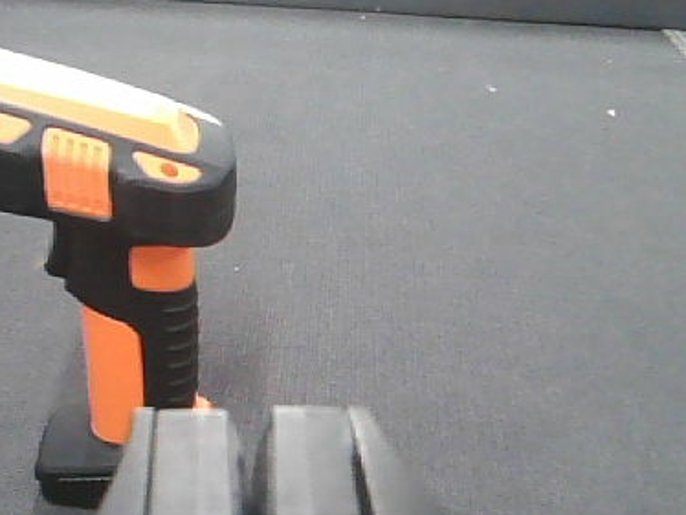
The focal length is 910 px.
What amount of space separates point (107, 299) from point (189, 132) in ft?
0.23

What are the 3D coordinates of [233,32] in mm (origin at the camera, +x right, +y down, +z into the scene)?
(-103, -215, 851)

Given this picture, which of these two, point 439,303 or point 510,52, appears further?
point 510,52

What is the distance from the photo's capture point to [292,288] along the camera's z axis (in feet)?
1.68

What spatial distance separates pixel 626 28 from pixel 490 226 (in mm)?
426

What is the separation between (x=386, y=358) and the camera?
0.47 metres

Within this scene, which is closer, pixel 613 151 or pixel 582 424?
pixel 582 424

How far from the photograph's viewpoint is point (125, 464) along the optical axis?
0.10 m

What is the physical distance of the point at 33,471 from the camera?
36.2cm

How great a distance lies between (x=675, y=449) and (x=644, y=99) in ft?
1.35

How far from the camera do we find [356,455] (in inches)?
4.06

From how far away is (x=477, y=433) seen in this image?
1.400 feet

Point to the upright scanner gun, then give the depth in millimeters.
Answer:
[90, 233], 302 millimeters

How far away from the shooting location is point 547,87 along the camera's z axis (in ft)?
2.57

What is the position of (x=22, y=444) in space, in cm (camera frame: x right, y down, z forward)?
(-14.2, 8.4, 39.6)

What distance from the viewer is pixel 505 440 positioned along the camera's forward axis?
0.42m

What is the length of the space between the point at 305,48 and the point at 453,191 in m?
0.28

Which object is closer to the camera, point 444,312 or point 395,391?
point 395,391
